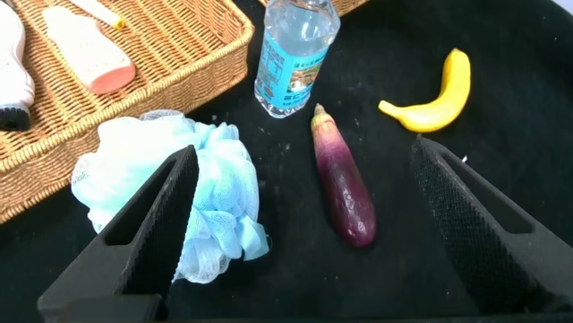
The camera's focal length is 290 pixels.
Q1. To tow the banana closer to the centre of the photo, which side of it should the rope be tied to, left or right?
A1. Left

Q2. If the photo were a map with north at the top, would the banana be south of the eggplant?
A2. No

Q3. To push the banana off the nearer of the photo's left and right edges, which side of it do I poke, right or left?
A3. Left

